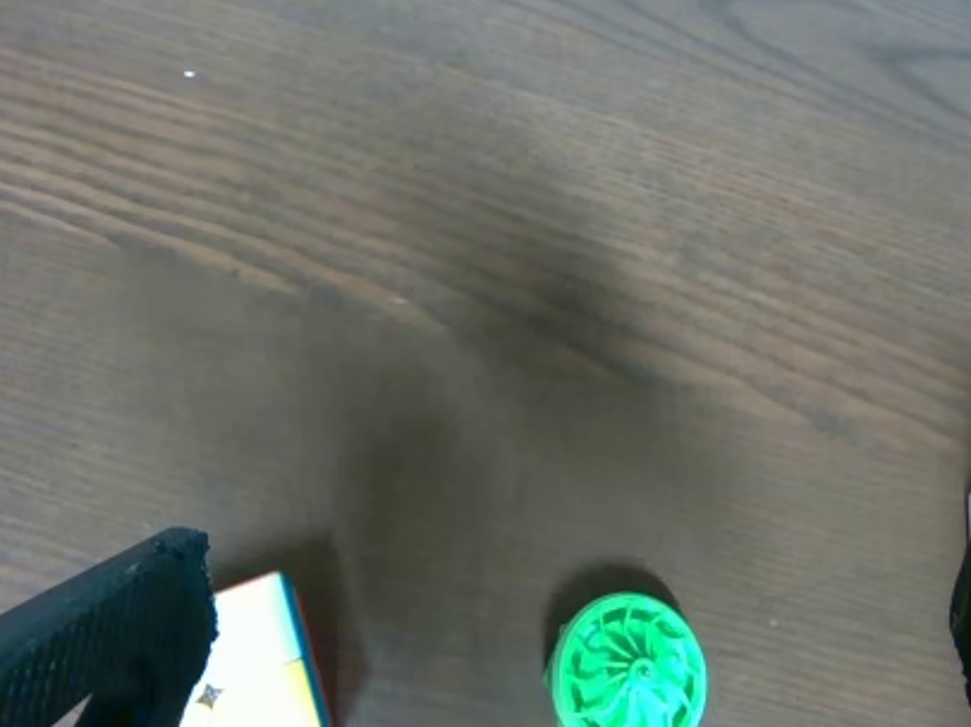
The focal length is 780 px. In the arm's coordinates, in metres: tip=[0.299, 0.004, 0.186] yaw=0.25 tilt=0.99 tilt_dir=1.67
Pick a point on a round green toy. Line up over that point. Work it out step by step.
Round green toy: at (627, 663)
Where the gripper would land: (438, 674)
Offset right in the image ≈ 0.060 m
Offset up in the image ≈ 0.003 m
Image right, in the arm's axes = (cos(yaw), sin(yaw)) = (cos(0.25), sin(0.25)) = (0.969, 0.247)
Image up, in the arm's axes = (-sin(yaw), cos(yaw)) = (-0.247, 0.969)
Move = offset right × image right + offset up × image up = 0.060 × (0.969, 0.247) + 0.003 × (-0.247, 0.969) = (0.057, 0.018) m
New position = tip + move = (0.299, 0.004) + (0.057, 0.018) = (0.356, 0.022) m
Distance to move = √(0.057² + 0.018²) = 0.060 m
Already lined up (within 0.02 m)? 0.060 ≥ 0.02, so no
